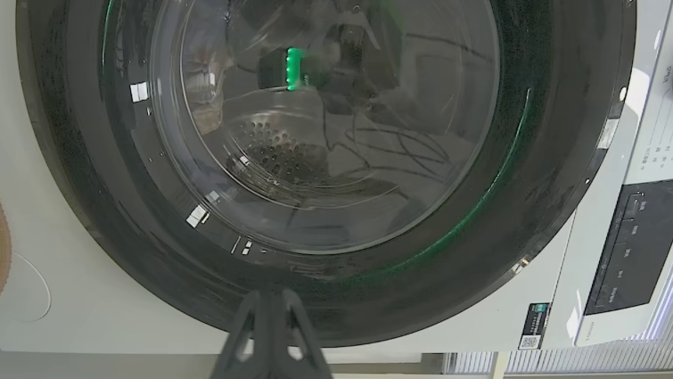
- does pixel (382, 146) sit further than 0.3 meters away from the lens
- Yes
- does pixel (30, 282) sit further than 0.2 meters away from the lens
- Yes
- does pixel (613, 206) sit further than 1 meter away from the lens
- No
- does pixel (506, 198) sit further than 0.2 meters away from the lens
- Yes
- does pixel (236, 157) sit further than 1 meter away from the lens
- No
- does pixel (601, 360) sit further than 2 meters away from the lens
- No
- Is the separation between pixel (115, 18) and the camera under 0.5 meters?
- Yes
